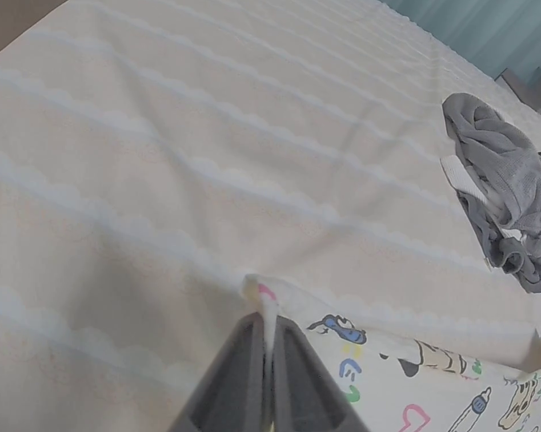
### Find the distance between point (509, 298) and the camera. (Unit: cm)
32.2 centimeters.

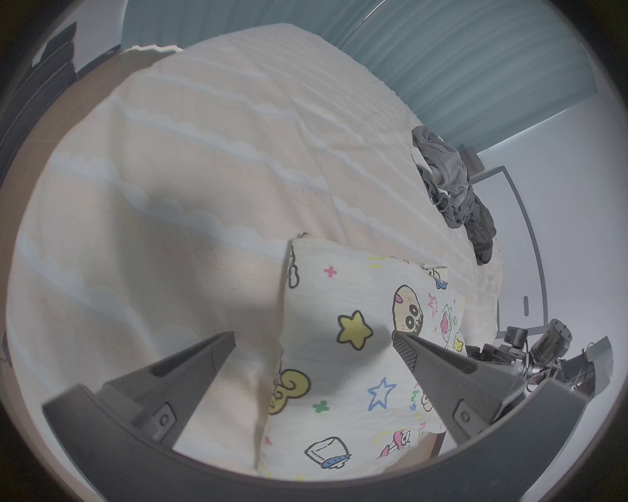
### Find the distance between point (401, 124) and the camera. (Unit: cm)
44.3 centimeters.

